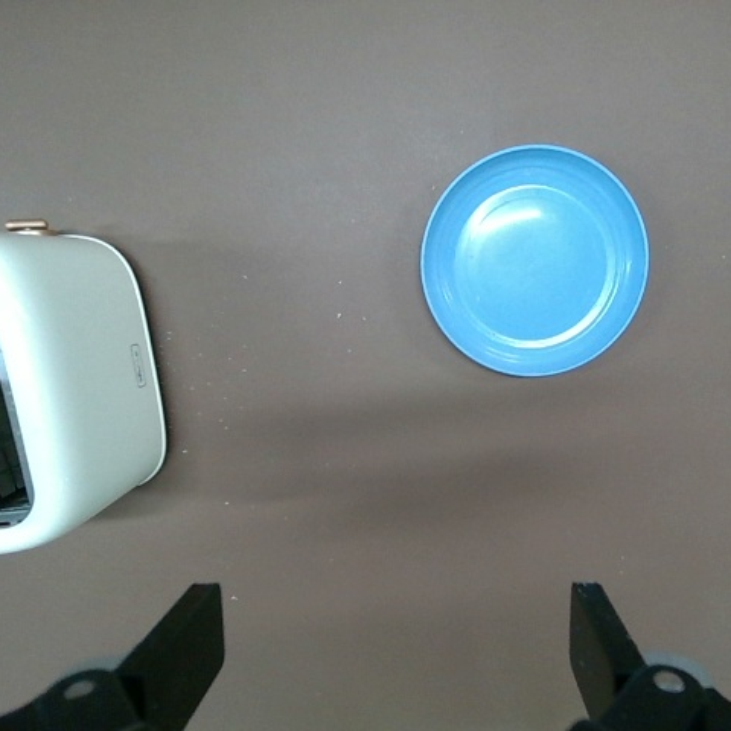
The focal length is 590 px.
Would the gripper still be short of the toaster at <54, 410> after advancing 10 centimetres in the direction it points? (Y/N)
Y
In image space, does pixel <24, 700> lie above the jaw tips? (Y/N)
N.
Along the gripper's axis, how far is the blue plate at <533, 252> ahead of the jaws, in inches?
14.7 inches more.
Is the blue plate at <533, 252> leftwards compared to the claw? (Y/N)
N
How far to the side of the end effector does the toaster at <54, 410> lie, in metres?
Just about 0.248 metres to the left.
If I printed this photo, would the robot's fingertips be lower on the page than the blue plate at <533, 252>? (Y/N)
Y.
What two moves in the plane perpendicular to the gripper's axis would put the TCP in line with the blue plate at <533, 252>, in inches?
Move 3.8 inches to the right and 5.4 inches up.
